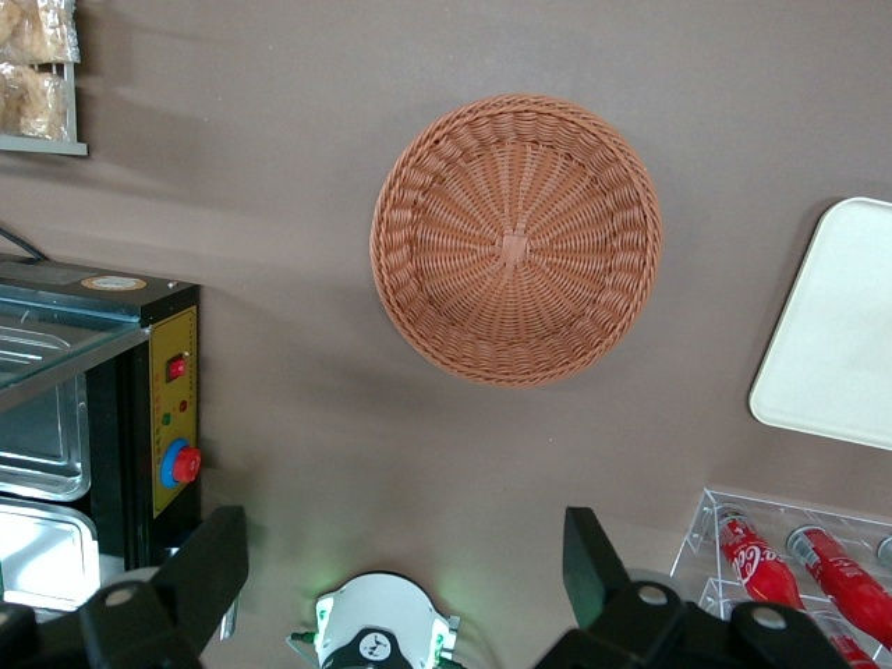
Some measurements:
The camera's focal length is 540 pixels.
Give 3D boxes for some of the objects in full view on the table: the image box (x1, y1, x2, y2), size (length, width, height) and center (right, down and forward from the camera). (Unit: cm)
- round wicker basket: [371, 95, 662, 386], [28.4, 28.2, 5.5], [7.0, -9.3, 57.3] cm

